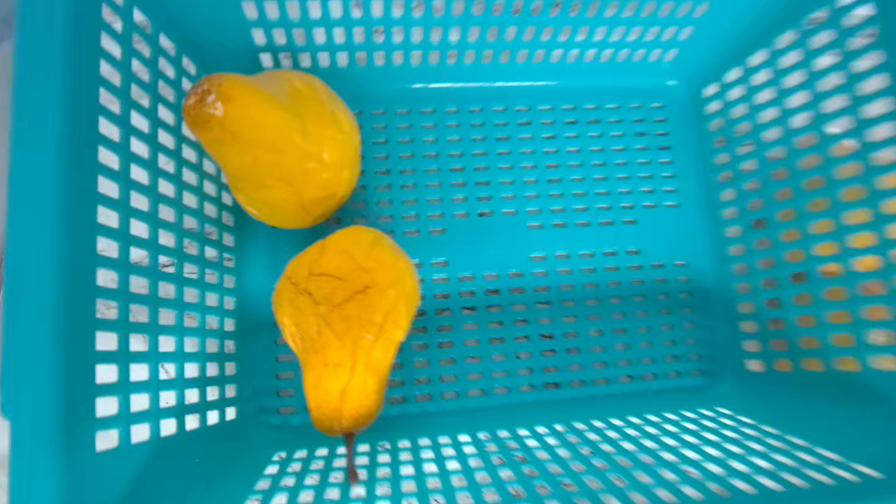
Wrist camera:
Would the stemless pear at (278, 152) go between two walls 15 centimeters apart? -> yes
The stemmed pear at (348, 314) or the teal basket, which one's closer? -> Going with the teal basket.
